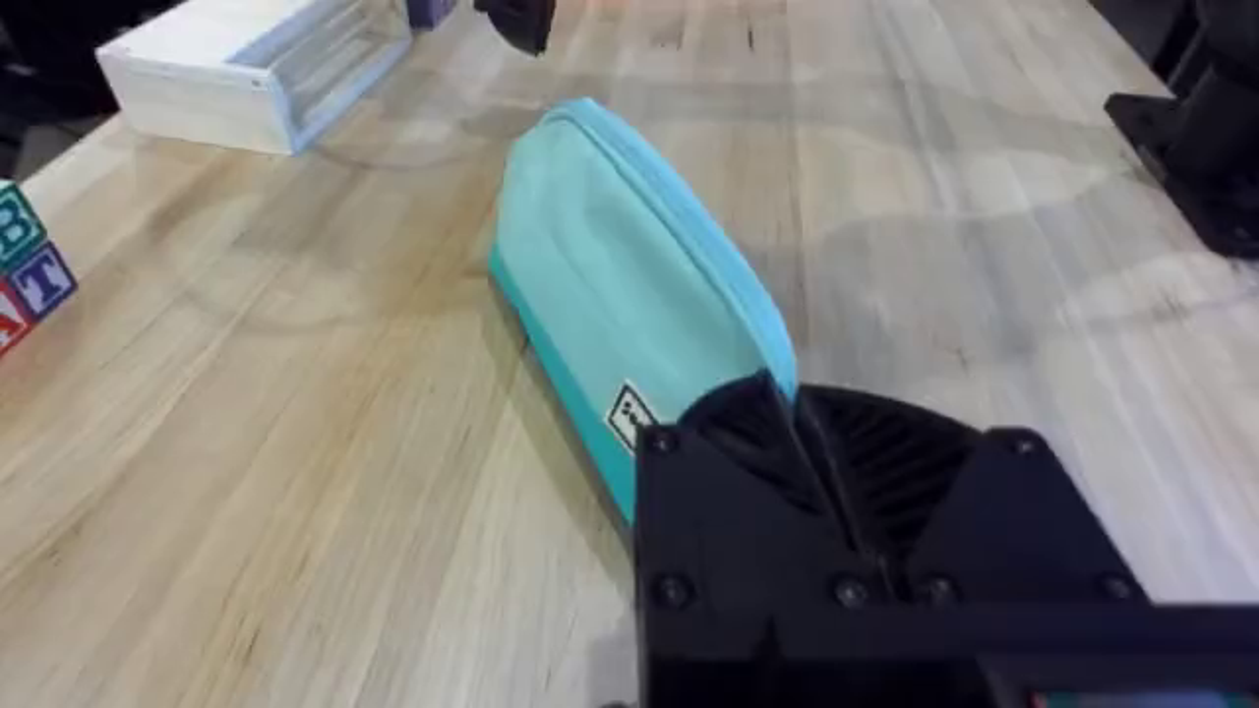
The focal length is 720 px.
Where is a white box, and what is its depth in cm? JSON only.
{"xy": [242, 71], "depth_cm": 42.0}
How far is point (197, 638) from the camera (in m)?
0.23
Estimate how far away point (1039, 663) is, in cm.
8.6
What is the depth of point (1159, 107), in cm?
55.1
